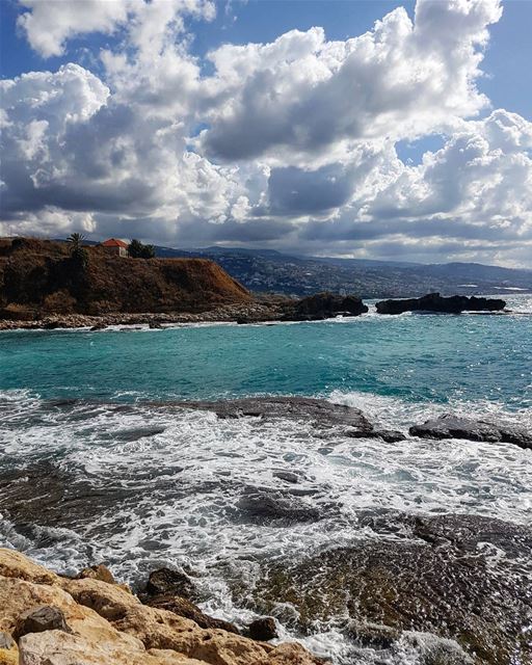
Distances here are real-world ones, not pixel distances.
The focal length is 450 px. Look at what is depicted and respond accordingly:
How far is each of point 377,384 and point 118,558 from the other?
20581 millimetres

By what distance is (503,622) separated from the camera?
7.88 metres

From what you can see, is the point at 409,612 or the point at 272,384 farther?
the point at 272,384

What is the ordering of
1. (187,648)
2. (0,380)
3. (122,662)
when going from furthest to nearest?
(0,380), (187,648), (122,662)

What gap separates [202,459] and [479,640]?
10.2 m

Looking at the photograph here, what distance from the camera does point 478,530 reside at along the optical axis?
1093 cm

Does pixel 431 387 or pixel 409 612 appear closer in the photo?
pixel 409 612

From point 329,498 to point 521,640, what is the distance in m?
5.89

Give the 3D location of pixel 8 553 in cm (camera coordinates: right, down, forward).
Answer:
(-433, 372, 757)

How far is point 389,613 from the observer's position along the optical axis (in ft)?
26.4

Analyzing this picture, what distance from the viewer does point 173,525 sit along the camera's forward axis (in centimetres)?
1141

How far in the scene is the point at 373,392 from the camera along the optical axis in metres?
26.0

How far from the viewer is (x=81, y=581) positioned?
7.21 meters

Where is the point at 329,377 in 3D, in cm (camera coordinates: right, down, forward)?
(433, 306, 3045)

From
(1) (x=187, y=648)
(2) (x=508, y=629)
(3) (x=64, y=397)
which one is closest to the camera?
(1) (x=187, y=648)

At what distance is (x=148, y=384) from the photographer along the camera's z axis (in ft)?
95.3

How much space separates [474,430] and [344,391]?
8883 mm

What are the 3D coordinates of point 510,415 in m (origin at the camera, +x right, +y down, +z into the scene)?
(11.34, 3.83, 20.84)

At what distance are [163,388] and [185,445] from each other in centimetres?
1129

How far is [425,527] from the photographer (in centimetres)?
1111

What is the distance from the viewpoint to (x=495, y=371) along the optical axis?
31.6m

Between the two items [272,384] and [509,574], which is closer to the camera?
[509,574]

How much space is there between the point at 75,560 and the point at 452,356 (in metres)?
35.5
